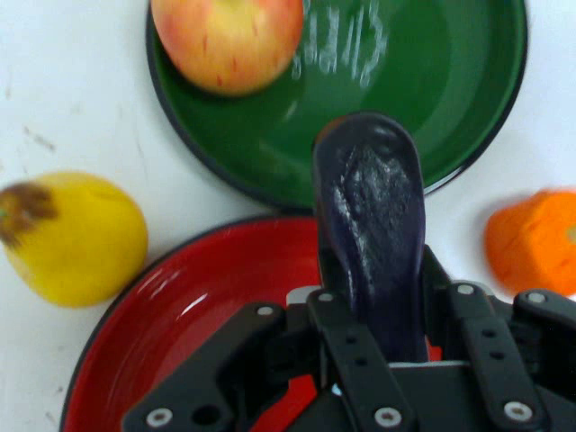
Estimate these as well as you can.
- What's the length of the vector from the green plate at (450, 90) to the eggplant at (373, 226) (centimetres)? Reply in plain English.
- Straight-line distance, the green plate at (450, 90) to the eggplant at (373, 226): 19.1 centimetres.
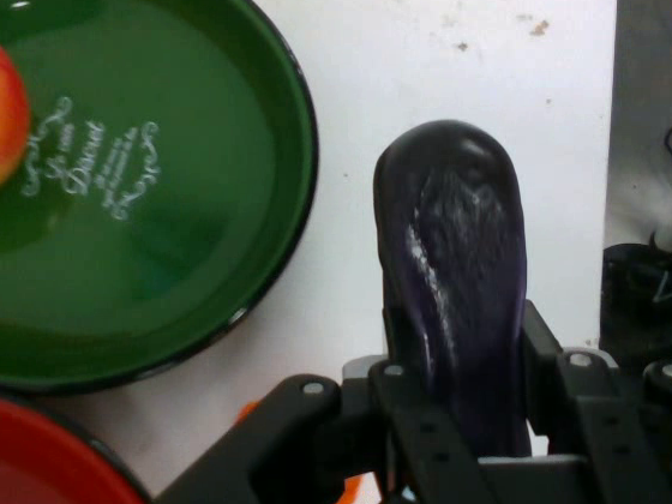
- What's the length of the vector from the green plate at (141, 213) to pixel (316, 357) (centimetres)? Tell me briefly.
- Straight-line distance, the green plate at (141, 213) to pixel (316, 357): 10.9 centimetres.
